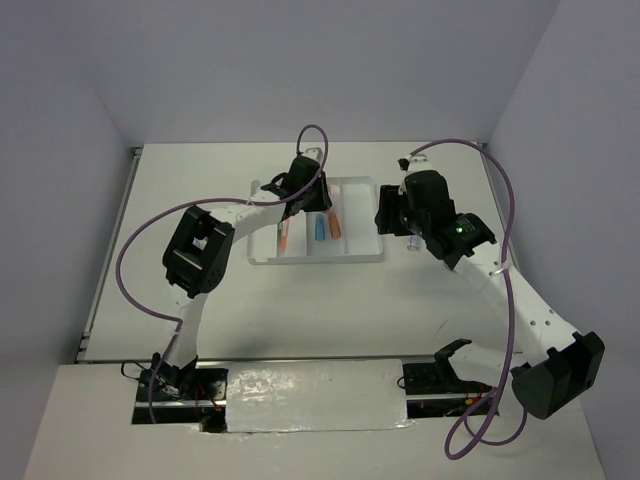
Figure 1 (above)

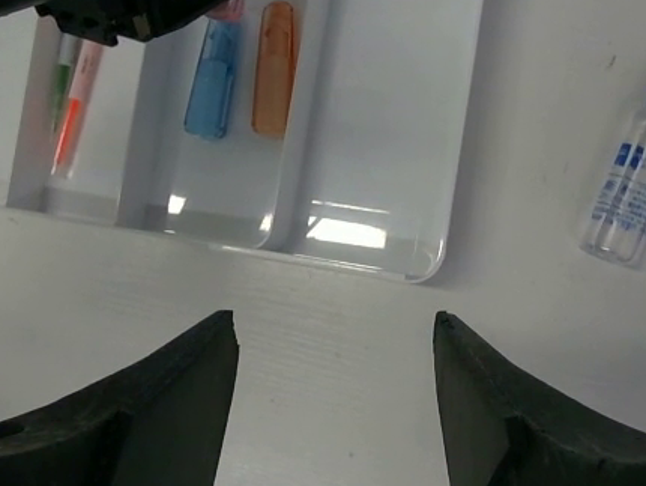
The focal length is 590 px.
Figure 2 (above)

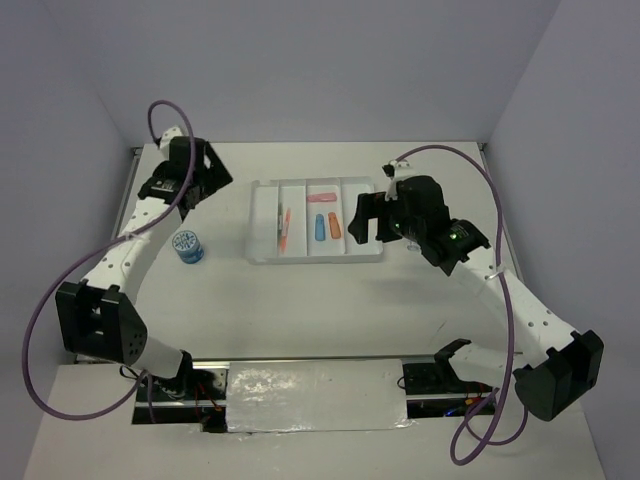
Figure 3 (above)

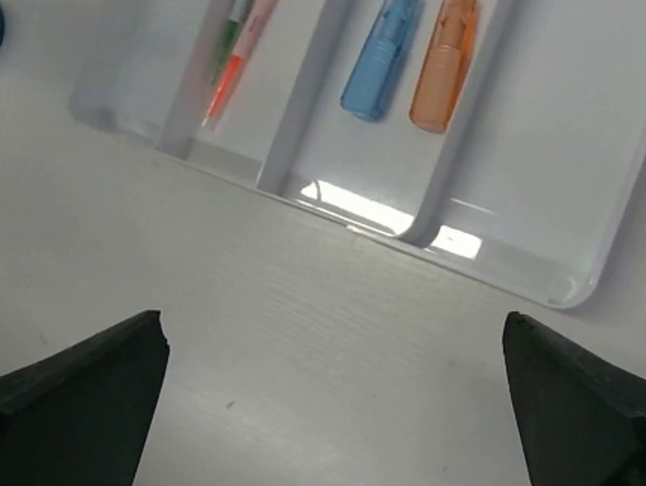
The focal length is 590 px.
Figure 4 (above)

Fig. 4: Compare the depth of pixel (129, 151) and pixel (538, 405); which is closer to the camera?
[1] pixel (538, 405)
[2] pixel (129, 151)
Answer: [1] pixel (538, 405)
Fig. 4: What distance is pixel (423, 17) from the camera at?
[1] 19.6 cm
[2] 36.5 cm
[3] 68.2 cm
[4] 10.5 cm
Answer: [2] 36.5 cm
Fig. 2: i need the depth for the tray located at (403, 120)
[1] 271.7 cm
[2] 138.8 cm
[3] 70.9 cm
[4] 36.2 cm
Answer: [4] 36.2 cm
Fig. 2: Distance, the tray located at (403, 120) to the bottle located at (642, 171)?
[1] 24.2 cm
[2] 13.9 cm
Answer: [2] 13.9 cm
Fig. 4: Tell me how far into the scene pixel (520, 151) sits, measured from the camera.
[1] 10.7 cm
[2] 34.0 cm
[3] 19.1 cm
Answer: [2] 34.0 cm
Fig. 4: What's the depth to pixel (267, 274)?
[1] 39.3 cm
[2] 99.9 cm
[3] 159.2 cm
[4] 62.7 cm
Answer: [1] 39.3 cm
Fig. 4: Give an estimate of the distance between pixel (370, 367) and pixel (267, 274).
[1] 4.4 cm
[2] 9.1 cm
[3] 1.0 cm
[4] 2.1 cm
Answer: [2] 9.1 cm
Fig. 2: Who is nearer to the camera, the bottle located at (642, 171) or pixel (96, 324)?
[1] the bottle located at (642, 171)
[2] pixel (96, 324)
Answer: [1] the bottle located at (642, 171)
